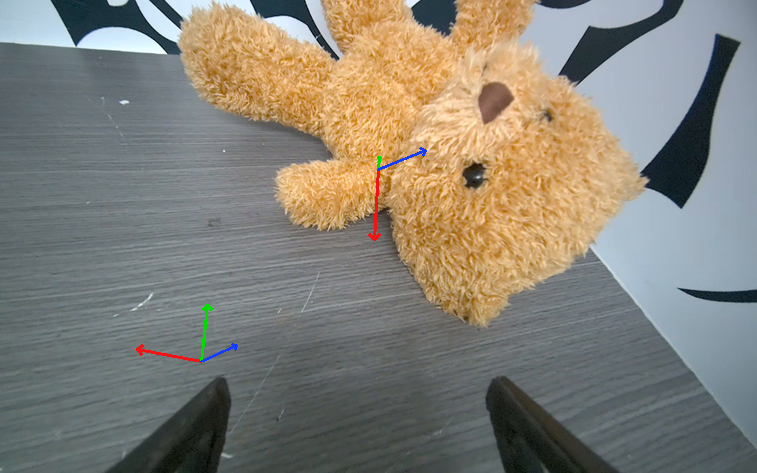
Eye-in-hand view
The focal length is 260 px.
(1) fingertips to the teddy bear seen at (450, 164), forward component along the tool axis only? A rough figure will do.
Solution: 8 cm
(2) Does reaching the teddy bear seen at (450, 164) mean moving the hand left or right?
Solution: right
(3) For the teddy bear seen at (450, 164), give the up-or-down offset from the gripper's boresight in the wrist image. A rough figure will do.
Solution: 6 cm up
